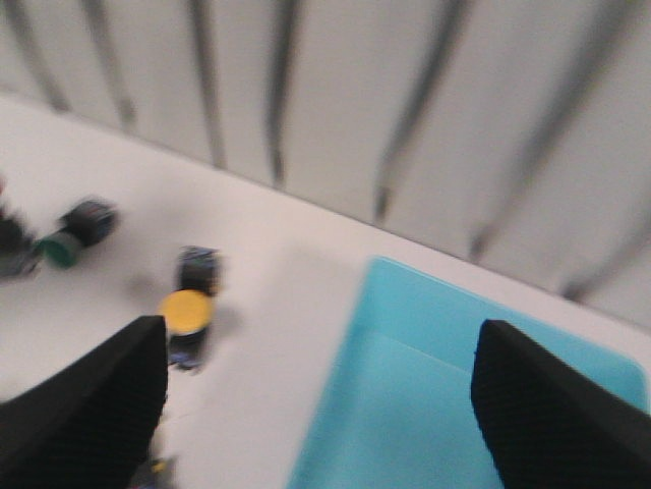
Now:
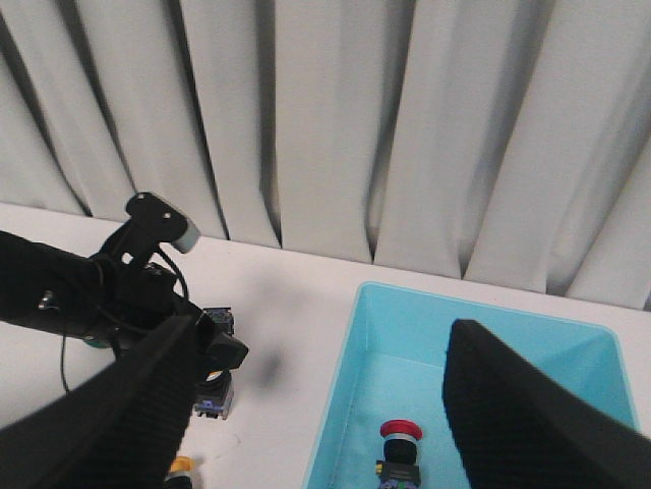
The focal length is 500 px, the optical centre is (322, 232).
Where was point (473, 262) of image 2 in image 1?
[489, 248]
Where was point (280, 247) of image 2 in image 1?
[278, 188]
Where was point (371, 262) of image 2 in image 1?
[379, 226]
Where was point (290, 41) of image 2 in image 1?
out of view
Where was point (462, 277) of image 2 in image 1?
[473, 261]
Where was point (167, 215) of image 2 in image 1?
moved
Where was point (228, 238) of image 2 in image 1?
[220, 167]
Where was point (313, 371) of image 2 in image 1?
[298, 334]
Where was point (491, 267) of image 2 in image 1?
[510, 253]
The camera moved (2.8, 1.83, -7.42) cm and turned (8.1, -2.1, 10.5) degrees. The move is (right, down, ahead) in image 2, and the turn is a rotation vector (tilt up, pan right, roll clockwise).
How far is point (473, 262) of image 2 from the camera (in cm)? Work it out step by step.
In image 1: (489, 248)
Lens distortion: small
Without the rotation = (489, 248) rotated by (-8.1, 2.1, -10.5) degrees = (518, 286)
Disparity in x = 518 - 473 = 45 px
Pixels from centre = 518 - 322 = 196 px
Depth = (focal length * move right - pixels from centre * move ahead) / disparity = (500 * 2.8 - 196 * (-7.42)) / 45 = (1400 - (-1454.32)) / 45 = 2854.32 / 45 = 63.4 cm
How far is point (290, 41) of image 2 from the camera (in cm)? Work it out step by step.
In image 1: out of view, so can't triangulate
Estimated depth: about 47.2 cm
